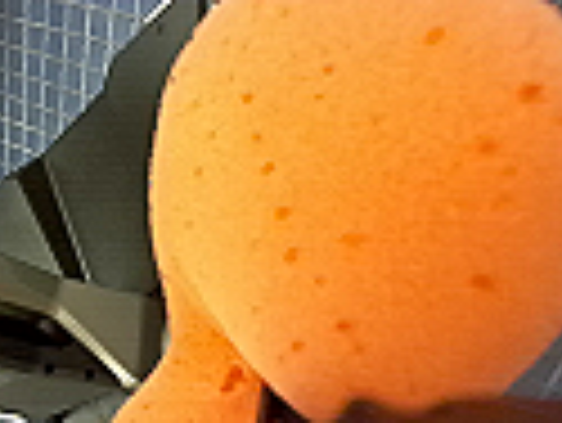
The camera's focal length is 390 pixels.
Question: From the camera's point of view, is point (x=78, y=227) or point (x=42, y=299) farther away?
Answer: point (x=78, y=227)

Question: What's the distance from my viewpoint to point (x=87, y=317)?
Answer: 295 mm

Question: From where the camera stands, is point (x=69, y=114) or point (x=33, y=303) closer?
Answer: point (x=33, y=303)

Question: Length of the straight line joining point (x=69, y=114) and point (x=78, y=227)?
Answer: 375 mm

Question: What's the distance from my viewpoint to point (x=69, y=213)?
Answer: 491 mm

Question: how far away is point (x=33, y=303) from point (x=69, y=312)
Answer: 27 mm

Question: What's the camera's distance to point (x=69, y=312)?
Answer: 285 mm

